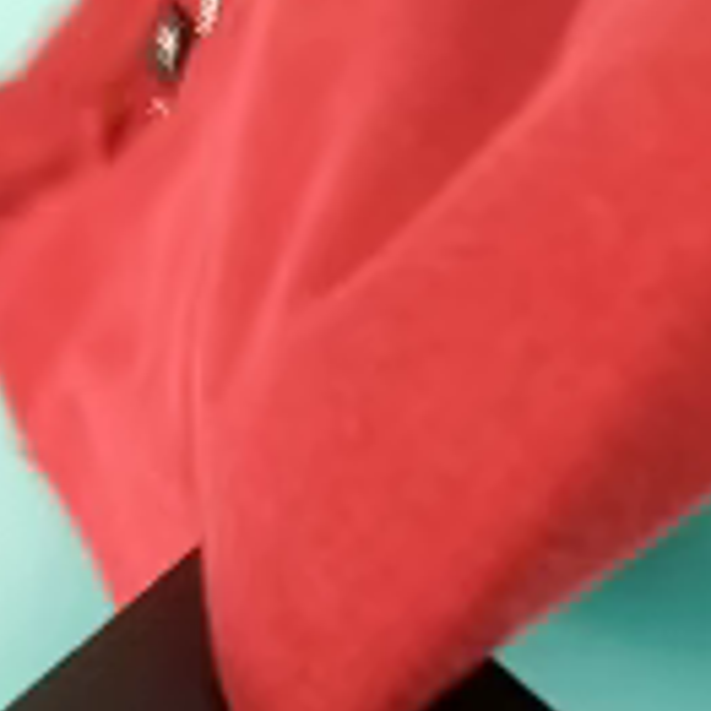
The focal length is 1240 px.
> Quick check: how far is pixel x=116, y=637 from pixel x=469, y=708?
(a) 1.8 centimeters (b) 0.9 centimeters (c) 0.5 centimeters (d) 3.6 centimeters
d
> In terms of distance to the camera, which is greater: pixel x=187, y=578 or pixel x=78, y=686?
(a) pixel x=78, y=686 (b) pixel x=187, y=578
b
> So how far away from us is pixel x=116, y=637 in this picture?
(a) 26.8 centimeters (b) 58.1 centimeters (c) 125.8 centimeters (d) 12.4 centimeters
d
